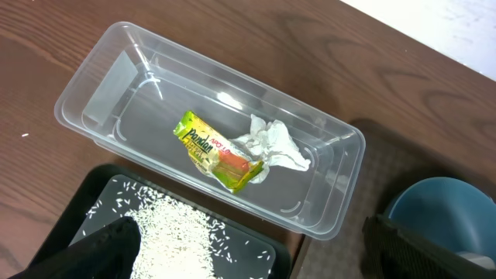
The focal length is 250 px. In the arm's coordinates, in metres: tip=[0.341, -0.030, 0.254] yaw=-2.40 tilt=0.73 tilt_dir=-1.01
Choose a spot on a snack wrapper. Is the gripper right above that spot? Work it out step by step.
Snack wrapper: at (221, 161)
Where the gripper would land: (217, 212)
Error right in the picture ≈ 0.002 m
Error up in the picture ≈ 0.066 m
Picture right, in the arm's axes = (cos(yaw), sin(yaw)) = (cos(-2.40), sin(-2.40)) = (-0.737, -0.675)
Picture up, in the arm's axes = (-sin(yaw), cos(yaw)) = (0.675, -0.737)
Move = error right × picture right + error up × picture up = 0.002 × (-0.737, -0.675) + 0.066 × (0.675, -0.737) = (0.043, -0.050) m
Target = tip + move = (0.341, -0.030) + (0.043, -0.050) = (0.384, -0.080) m
Distance to move = √(0.043² + (-0.050)²) = 0.066 m
Lined up (within 0.02 m)? 0.066 ≥ 0.02, so no
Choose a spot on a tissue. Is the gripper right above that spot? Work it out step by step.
Tissue: at (271, 147)
Where the gripper would land: (217, 212)
Error right in the picture ≈ 0.068 m
Error up in the picture ≈ 0.086 m
Picture right, in the arm's axes = (cos(yaw), sin(yaw)) = (cos(-2.40), sin(-2.40)) = (-0.737, -0.675)
Picture up, in the arm's axes = (-sin(yaw), cos(yaw)) = (0.675, -0.737)
Move = error right × picture right + error up × picture up = 0.068 × (-0.737, -0.675) + 0.086 × (0.675, -0.737) = (0.008, -0.109) m
Target = tip + move = (0.341, -0.030) + (0.008, -0.109) = (0.349, -0.139) m
Distance to move = √(0.008² + (-0.109)²) = 0.109 m
Lined up (within 0.02 m)? 0.109 ≥ 0.02, so no
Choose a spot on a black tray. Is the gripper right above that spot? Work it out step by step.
Black tray: at (74, 222)
Where the gripper would land: (217, 212)
Error right in the picture ≈ -0.174 m
Error up in the picture ≈ -0.014 m
Picture right, in the arm's axes = (cos(yaw), sin(yaw)) = (cos(-2.40), sin(-2.40)) = (-0.737, -0.675)
Picture up, in the arm's axes = (-sin(yaw), cos(yaw)) = (0.675, -0.737)
Move = error right × picture right + error up × picture up = -0.174 × (-0.737, -0.675) + (-0.014) × (0.675, -0.737) = (0.119, 0.128) m
Target = tip + move = (0.341, -0.030) + (0.119, 0.128) = (0.460, 0.098) m
Distance to move = √(0.119² + 0.128²) = 0.175 m
Lined up (within 0.02 m)? 0.175 ≥ 0.02, so no
